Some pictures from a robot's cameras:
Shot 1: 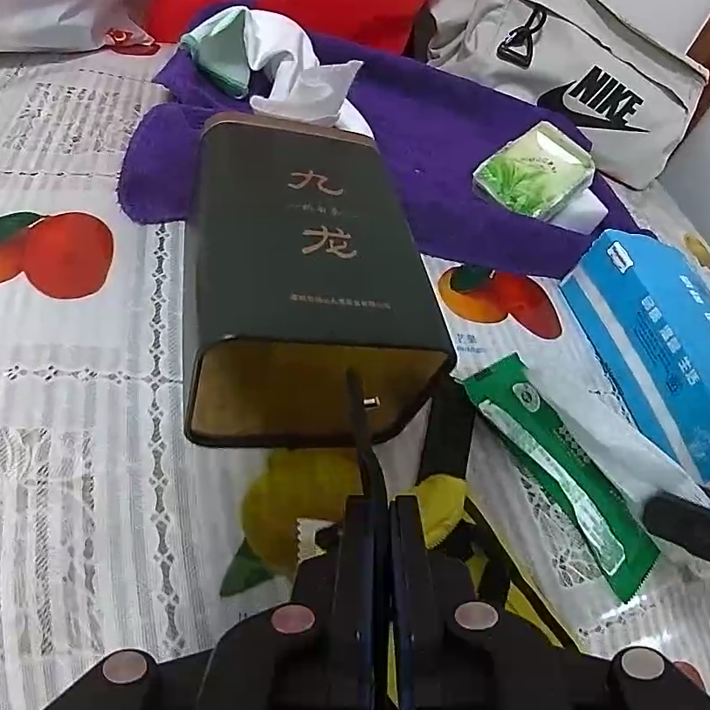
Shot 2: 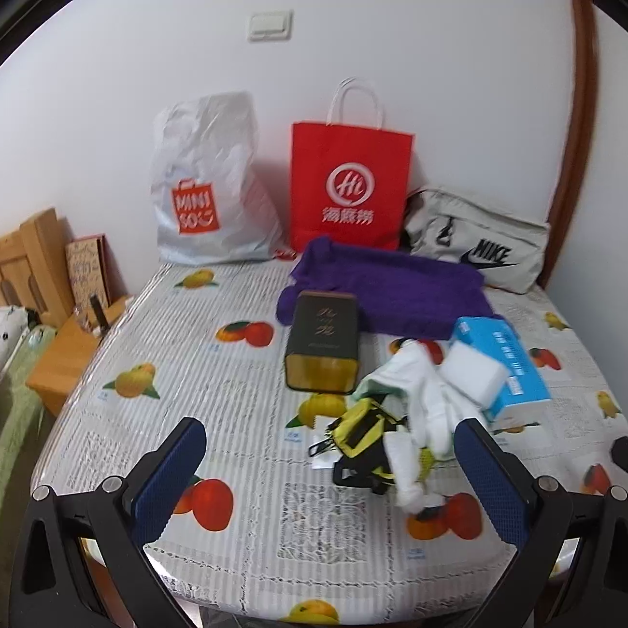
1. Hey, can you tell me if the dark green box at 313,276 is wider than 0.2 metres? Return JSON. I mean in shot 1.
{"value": false}
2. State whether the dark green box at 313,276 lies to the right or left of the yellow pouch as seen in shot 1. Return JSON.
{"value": "left"}
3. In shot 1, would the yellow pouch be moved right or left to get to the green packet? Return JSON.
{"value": "right"}
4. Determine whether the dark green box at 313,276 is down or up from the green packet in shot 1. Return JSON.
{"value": "up"}
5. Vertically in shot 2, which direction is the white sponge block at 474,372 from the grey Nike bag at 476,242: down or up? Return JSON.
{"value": "down"}
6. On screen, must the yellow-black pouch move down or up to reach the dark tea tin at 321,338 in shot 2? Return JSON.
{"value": "up"}
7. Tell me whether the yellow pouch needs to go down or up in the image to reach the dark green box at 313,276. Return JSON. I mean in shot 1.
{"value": "up"}
